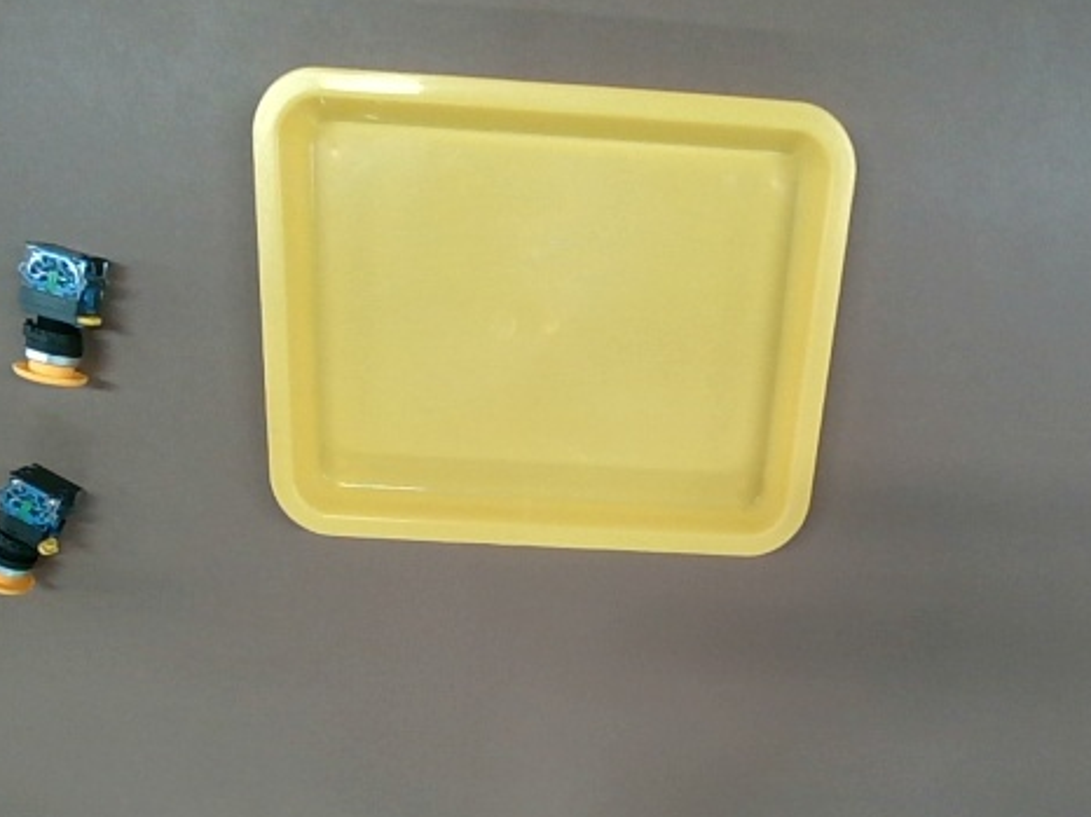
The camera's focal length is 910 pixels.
For the yellow tray at (551,310), the width is 34 cm.
The z-distance from the camera to the yellow tray at (551,310) is 55 cm.
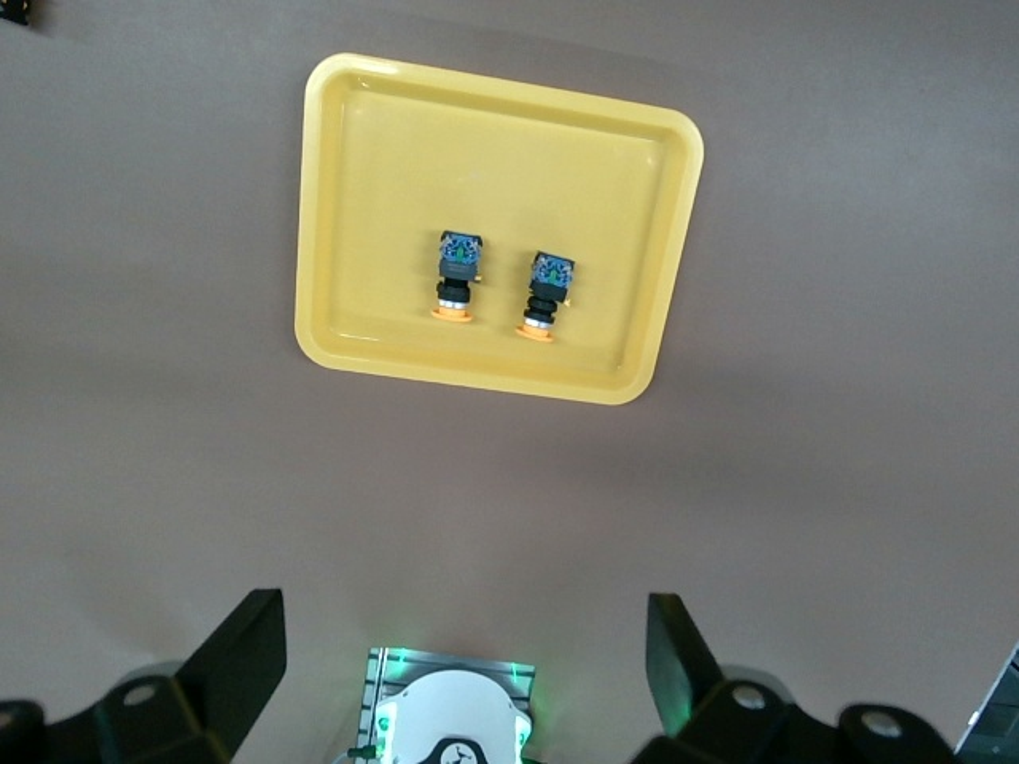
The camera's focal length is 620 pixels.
The z-distance from the camera to the yellow tray at (478,144) is 54 cm.
